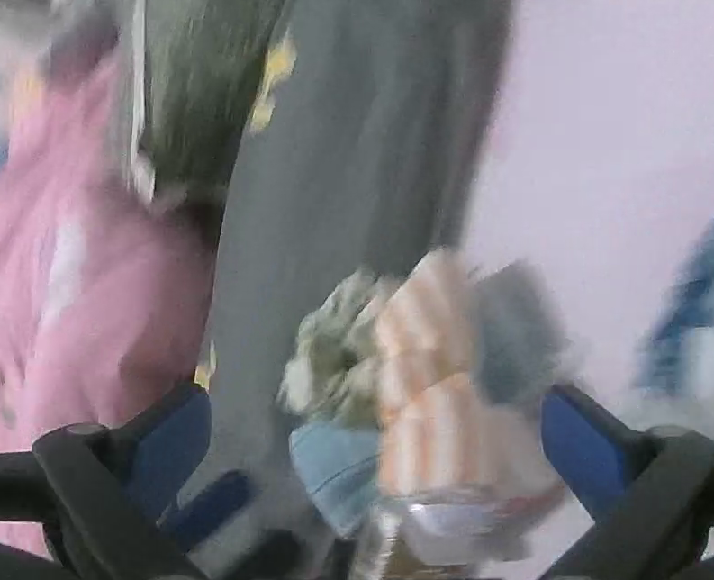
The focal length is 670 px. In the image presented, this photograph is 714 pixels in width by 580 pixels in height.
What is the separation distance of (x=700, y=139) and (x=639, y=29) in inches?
2.75

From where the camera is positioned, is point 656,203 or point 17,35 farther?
point 17,35

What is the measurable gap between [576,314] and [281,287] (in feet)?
0.598

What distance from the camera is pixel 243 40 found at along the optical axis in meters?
0.575

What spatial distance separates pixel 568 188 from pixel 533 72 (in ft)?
0.242

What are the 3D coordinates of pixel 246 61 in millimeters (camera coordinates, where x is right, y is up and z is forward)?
(-99, 202, 571)

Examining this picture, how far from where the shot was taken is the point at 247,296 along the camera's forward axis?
16.79 inches

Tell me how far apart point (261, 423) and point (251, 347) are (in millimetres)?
50

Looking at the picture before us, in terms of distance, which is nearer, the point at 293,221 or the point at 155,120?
the point at 293,221

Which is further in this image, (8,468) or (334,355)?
(334,355)

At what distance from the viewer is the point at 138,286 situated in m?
0.543

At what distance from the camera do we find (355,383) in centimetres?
34.3

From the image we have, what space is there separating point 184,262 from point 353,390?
27.5cm

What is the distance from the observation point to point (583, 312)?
287mm

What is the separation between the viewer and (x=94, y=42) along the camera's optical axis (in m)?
0.818

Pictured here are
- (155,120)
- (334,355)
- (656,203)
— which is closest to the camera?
(656,203)

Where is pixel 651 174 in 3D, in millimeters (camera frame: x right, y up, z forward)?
(128, 49, 272)

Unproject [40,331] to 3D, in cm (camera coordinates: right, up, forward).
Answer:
(-27.4, -3.9, 54.1)

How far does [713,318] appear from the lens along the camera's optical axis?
21.5cm

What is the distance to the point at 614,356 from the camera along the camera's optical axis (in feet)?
0.887

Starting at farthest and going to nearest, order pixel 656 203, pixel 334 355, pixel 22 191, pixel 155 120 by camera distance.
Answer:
pixel 22 191
pixel 155 120
pixel 334 355
pixel 656 203

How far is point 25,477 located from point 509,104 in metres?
0.321

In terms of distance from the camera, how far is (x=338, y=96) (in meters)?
0.397
